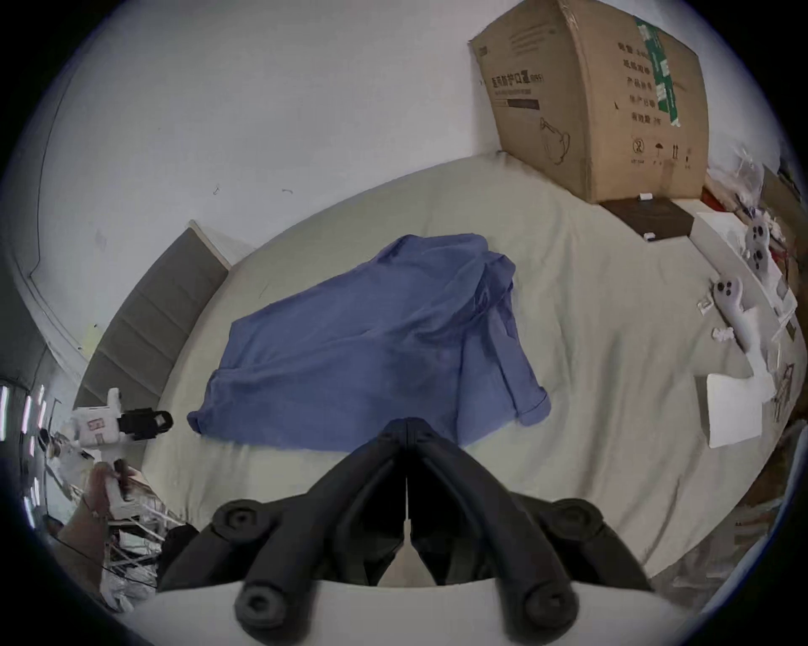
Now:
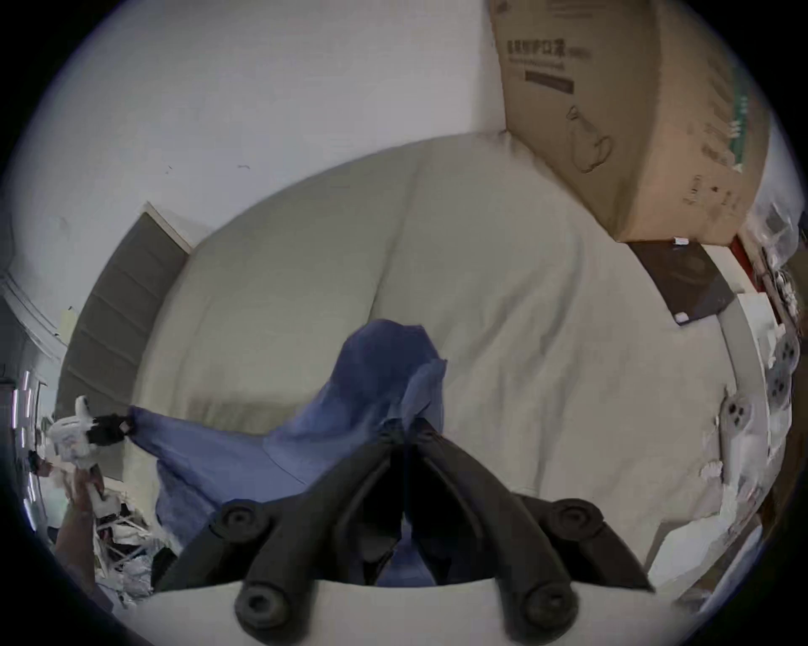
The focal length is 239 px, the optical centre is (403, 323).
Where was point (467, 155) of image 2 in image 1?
[472, 170]
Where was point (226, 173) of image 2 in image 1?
[269, 196]
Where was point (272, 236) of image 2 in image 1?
[320, 239]
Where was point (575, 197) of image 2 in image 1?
[555, 184]
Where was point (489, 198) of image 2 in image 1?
[491, 193]
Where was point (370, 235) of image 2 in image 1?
[407, 225]
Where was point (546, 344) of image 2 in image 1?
[542, 261]
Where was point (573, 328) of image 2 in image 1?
[560, 251]
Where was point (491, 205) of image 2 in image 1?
[493, 197]
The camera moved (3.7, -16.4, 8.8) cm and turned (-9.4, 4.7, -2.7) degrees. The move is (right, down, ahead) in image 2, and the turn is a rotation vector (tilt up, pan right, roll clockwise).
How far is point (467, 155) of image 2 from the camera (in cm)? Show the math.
Same point in image 1: (472, 170)
Lens distortion: too large to triangulate
Depth ~ 49.7 cm
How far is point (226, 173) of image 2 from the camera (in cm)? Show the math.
Same point in image 1: (269, 196)
Lens distortion: too large to triangulate
Depth ~ 63.5 cm
